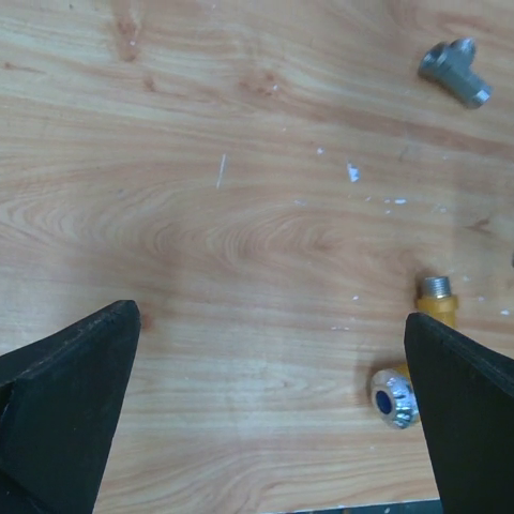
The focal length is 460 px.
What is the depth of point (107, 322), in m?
0.125
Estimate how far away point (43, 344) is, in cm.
10.6
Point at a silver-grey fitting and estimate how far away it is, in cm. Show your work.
Position in the image: (446, 61)
Endpoints: (432, 48), (492, 88)
Span in the image = √((492 - 432)² + (88 - 48)²) = 72 px
Real span ≈ 5.5 cm
Depth = focal length · real span / span in the image = 460 · 5.5 / 72 = 35.1 cm
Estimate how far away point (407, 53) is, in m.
0.344
